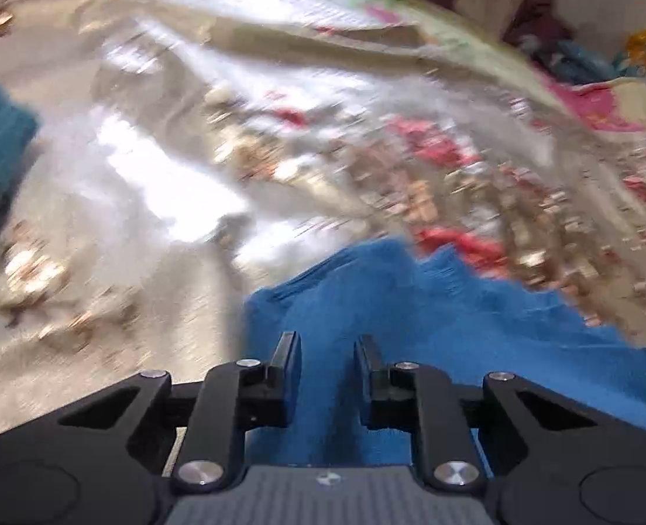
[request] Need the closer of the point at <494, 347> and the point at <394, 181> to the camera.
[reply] the point at <494, 347>
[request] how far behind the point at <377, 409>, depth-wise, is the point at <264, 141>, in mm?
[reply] about 208mm
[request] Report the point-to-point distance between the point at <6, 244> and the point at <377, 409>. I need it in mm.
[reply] about 182mm
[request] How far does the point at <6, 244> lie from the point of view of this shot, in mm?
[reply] about 167mm
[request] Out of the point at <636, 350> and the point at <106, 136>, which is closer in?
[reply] the point at <106, 136>
